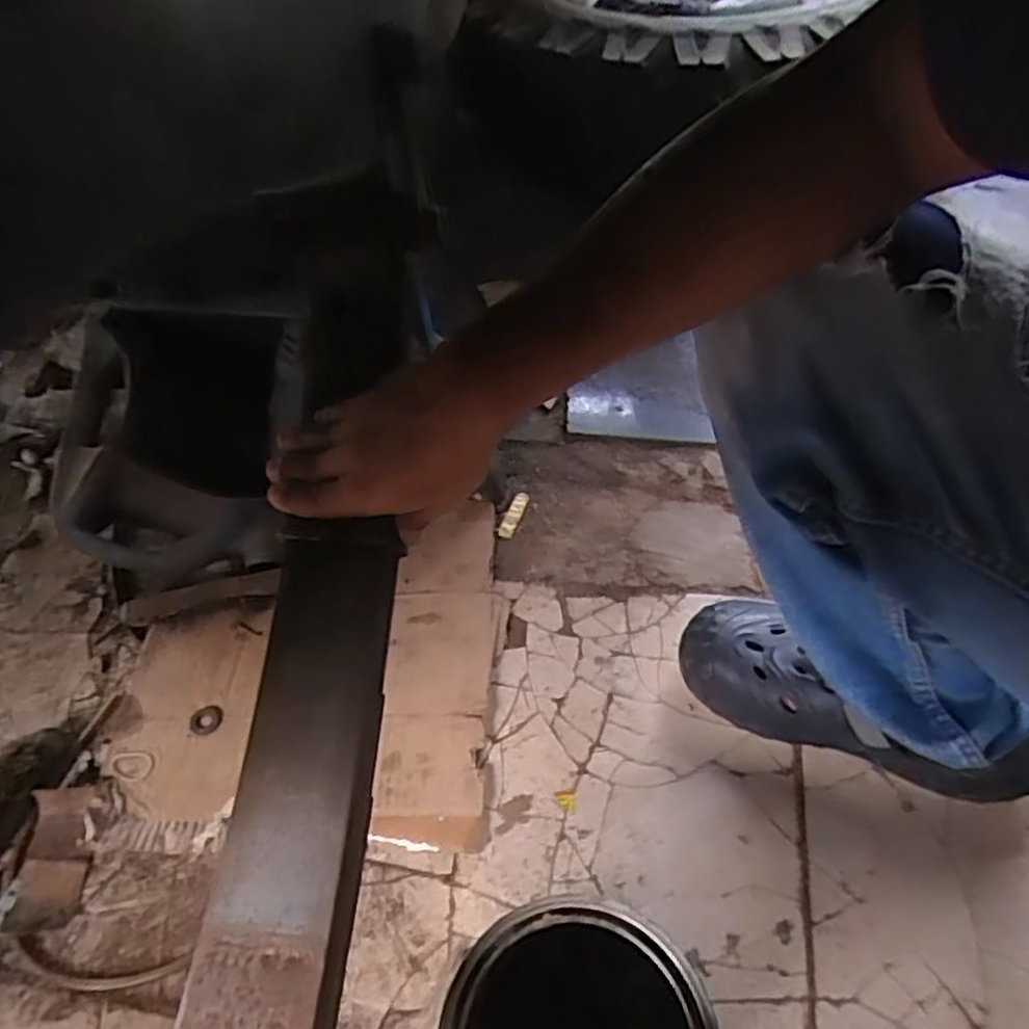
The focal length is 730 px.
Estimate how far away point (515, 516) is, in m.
0.810
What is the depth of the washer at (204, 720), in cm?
67.5
